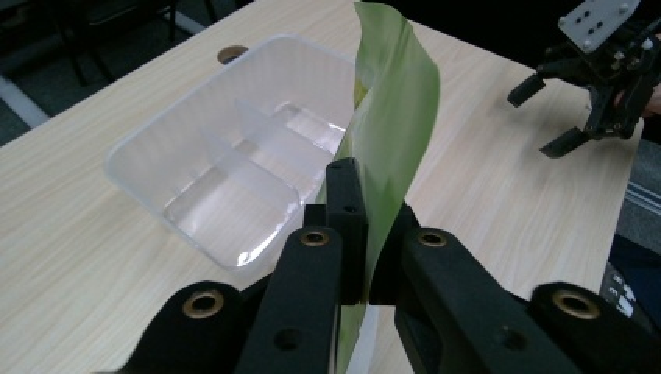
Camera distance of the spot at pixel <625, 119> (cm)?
About 30.5 cm.

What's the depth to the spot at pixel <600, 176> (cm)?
About 38.9 cm from the camera.

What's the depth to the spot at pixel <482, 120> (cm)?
Somewhere near 43.3 cm.

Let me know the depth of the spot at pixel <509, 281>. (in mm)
Somewhere near 316 mm.

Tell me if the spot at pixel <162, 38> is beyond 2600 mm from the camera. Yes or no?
no

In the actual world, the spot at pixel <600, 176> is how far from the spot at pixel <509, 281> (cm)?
Best guess: 19.2 cm.

